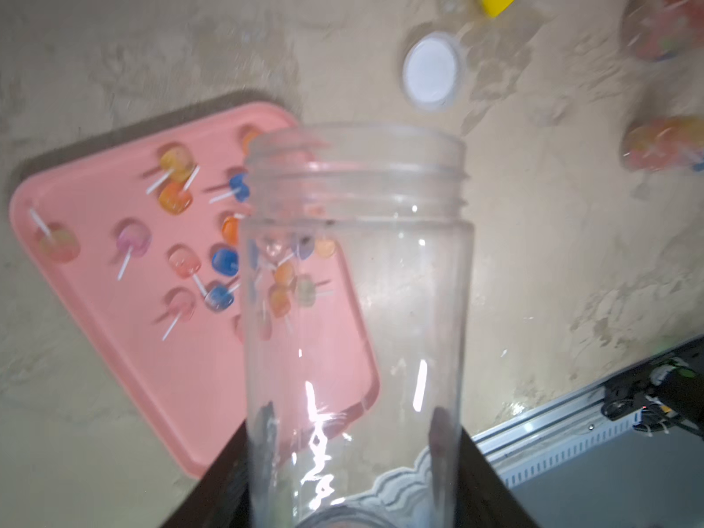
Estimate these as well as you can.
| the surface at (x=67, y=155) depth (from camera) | 21 cm |
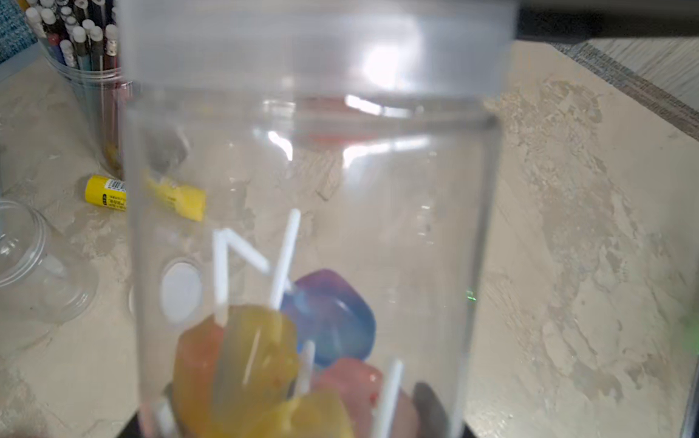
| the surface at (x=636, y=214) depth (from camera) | 50 cm |
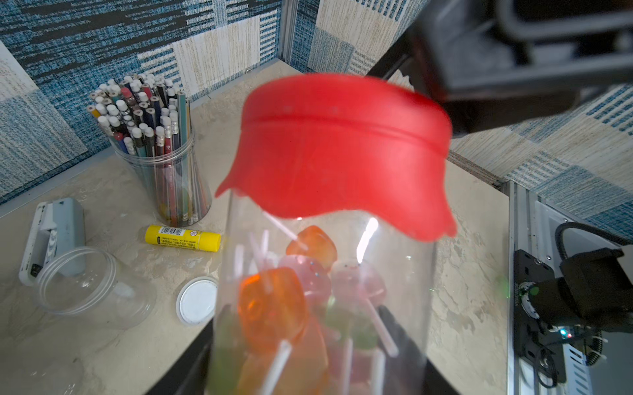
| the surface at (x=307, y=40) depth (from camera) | 64 cm |
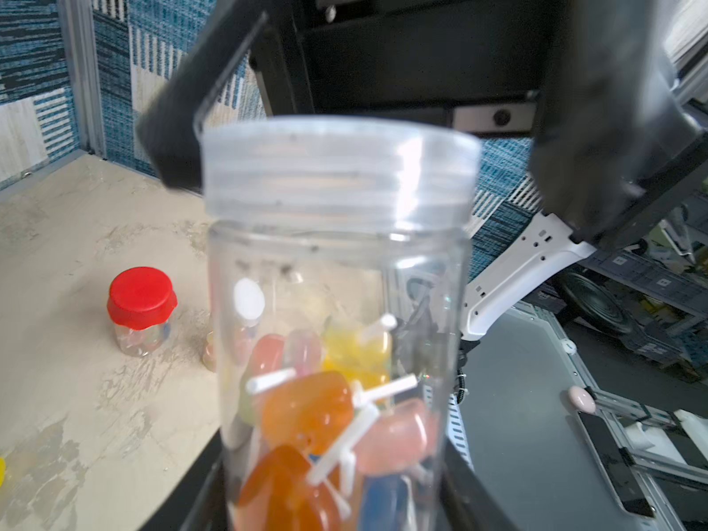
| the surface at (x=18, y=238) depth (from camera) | 41 cm |
